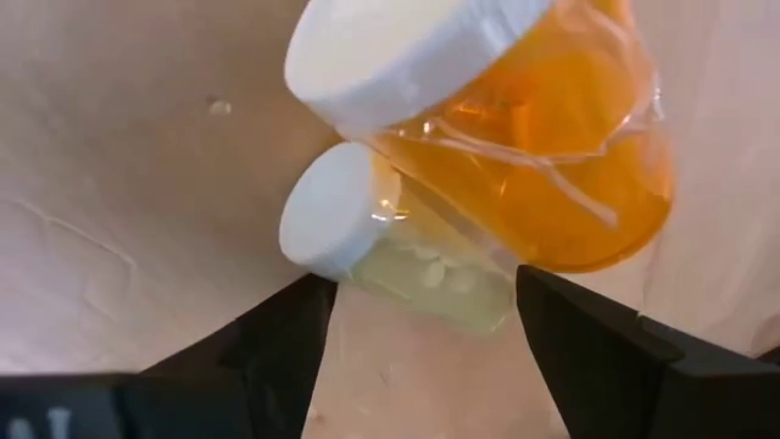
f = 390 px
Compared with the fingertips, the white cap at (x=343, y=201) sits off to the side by 0.8 in to the left.
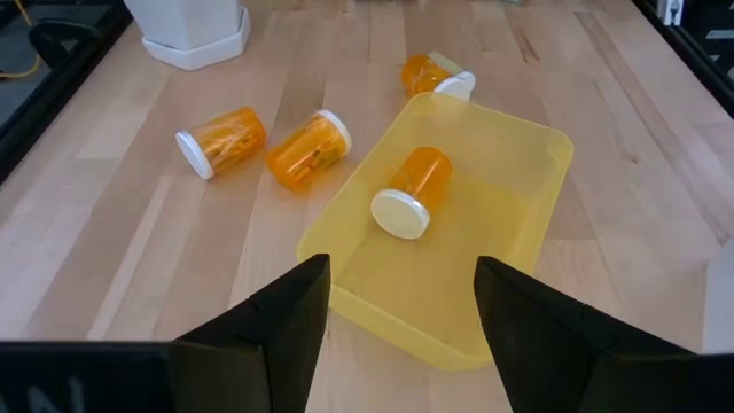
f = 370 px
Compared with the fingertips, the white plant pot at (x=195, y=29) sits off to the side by 8.3 in to the left.
